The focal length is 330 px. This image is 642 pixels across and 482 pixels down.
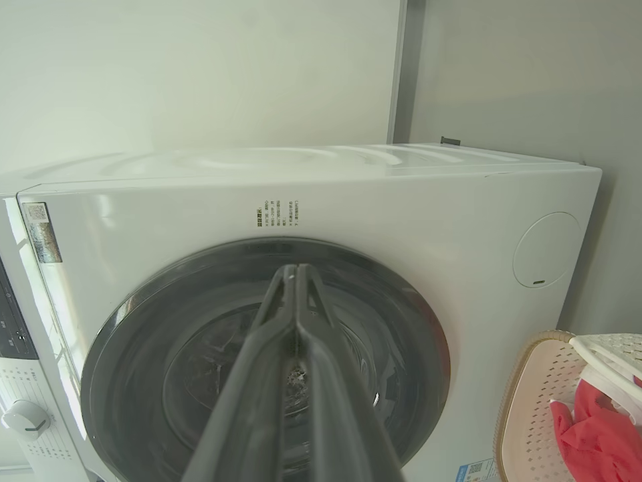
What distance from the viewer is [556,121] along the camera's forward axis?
0.563 metres

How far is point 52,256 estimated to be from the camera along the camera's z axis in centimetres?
37.3

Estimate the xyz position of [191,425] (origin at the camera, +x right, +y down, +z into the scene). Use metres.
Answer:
(-0.200, 0.285, 0.482)

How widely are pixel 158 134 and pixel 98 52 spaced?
0.225 m

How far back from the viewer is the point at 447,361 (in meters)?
0.477

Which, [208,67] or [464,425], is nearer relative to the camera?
[464,425]

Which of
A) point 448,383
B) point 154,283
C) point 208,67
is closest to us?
point 154,283

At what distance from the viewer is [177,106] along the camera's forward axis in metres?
0.888

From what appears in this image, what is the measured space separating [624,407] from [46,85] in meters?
1.274

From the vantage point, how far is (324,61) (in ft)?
3.019

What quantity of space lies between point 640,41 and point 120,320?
2.421 ft

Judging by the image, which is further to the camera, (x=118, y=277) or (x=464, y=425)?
(x=464, y=425)

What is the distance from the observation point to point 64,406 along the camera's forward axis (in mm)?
434

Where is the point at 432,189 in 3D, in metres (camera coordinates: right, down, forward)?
(0.139, -0.064, 0.423)

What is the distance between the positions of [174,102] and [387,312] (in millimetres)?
800

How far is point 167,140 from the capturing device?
913mm

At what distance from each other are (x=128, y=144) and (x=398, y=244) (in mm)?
824

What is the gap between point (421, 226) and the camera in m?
0.433

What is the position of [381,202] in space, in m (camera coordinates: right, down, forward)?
(0.075, -0.047, 0.415)

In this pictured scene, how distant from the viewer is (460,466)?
0.586 metres

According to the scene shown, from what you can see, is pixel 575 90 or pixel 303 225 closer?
pixel 303 225

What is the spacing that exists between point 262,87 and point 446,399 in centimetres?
85.4

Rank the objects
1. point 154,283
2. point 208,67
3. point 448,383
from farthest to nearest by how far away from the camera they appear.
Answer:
point 208,67 > point 448,383 > point 154,283
